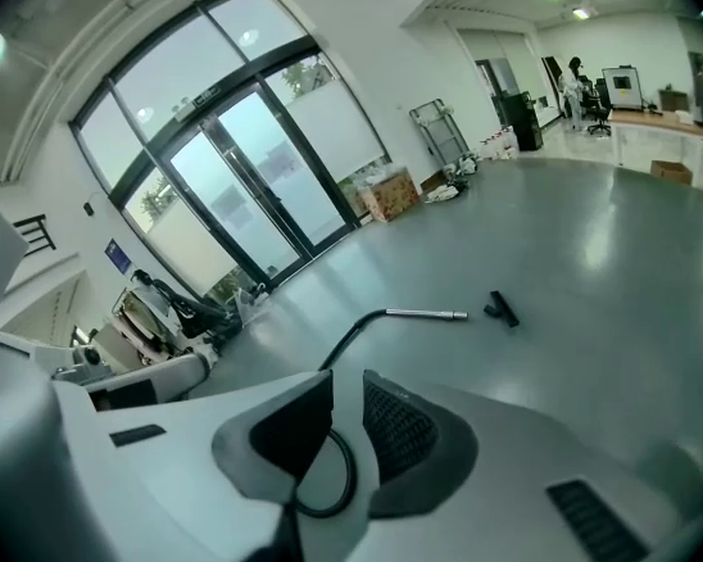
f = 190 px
<question>How far is the spot at (313,125) located from the spot at (266,212) (cm)?</question>
<answer>Straight line: 129 centimetres.</answer>
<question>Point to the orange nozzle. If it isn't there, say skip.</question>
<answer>skip</answer>
<question>What's the depth of the spot at (450,376) in this frame (cm)?</question>
<answer>It's about 74 centimetres away.</answer>
<question>Of the wand and the spot at (246,323), which lies nearer to the camera? If it isn't there, say skip.</question>
<answer>Closer: the wand</answer>
